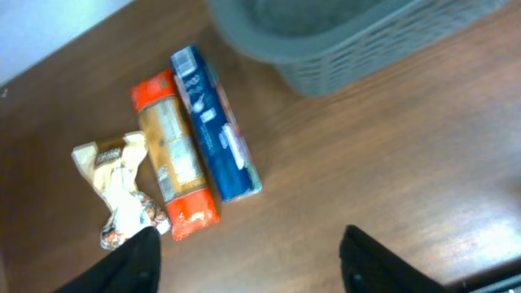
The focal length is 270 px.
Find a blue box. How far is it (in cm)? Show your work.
Pixel: (203, 97)
Opposite edges: (182, 48), (243, 195)
Apparent size = sqrt((243 - 182)^2 + (195 - 48)^2) = 159 px
Real size: about 26.7 cm
Depth = focal length * real size / apparent size = 270 * 26.7 / 159 = 45.3 cm
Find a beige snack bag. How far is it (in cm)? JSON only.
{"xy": [107, 159], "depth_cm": 50.3}
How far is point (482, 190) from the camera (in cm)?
38.9
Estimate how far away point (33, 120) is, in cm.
60.1
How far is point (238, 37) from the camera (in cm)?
19.7
